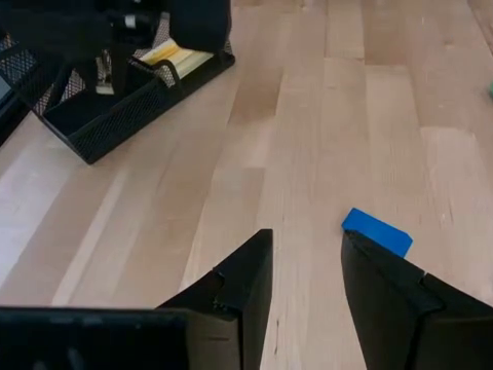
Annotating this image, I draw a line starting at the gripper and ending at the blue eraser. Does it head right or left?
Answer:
Right
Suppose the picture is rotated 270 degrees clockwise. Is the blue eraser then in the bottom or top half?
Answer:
Top
